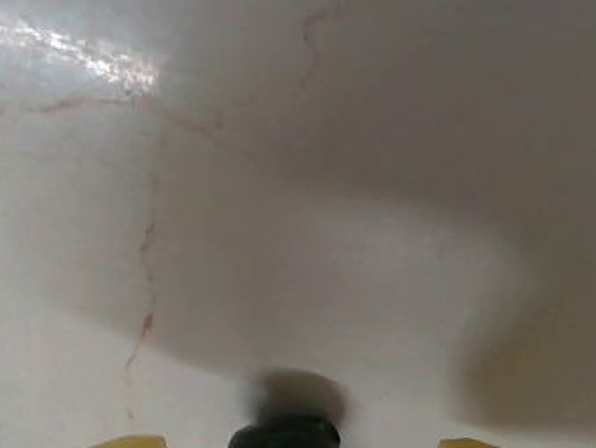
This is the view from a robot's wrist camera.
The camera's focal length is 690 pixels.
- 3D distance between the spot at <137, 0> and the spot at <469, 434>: 8 centimetres
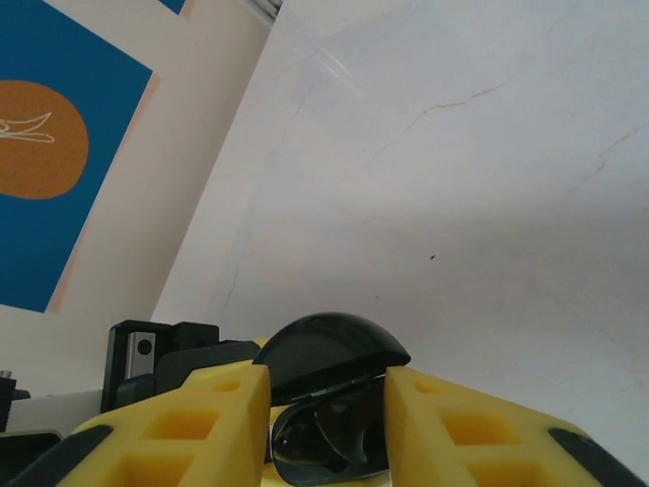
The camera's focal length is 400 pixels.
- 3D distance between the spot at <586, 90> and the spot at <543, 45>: 6 centimetres
